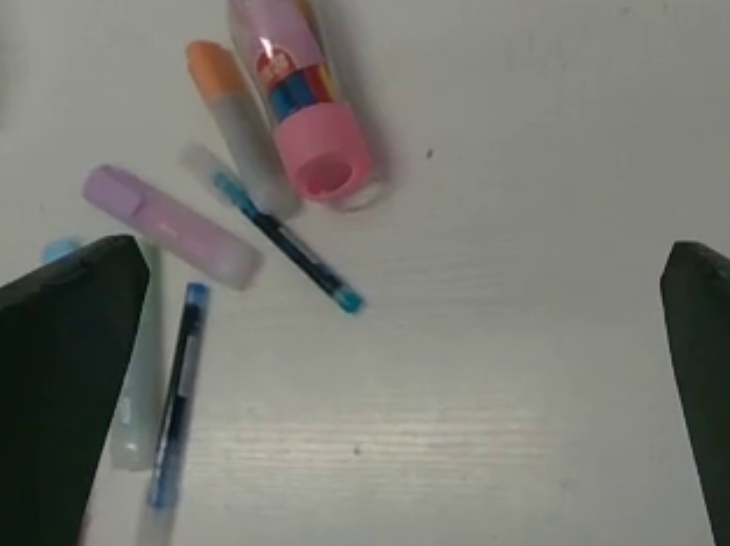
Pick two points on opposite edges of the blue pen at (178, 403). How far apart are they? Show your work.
Real size ~ 11.1 cm
Edge pixels: (159, 510), (201, 283)
Size in pixels = sqrt((201 - 159)**2 + (510 - 283)**2) = 231 px
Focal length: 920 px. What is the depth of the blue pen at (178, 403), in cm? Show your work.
Depth = focal length * real size / size in pixels = 920 * 11.1 / 231 = 44.2 cm
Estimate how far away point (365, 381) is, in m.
0.433
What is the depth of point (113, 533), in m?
0.445
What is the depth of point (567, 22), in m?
0.467
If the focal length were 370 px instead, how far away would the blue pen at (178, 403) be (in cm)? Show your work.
Depth = focal length * real size / size in pixels = 370 * 11.1 / 231 = 17.8 cm
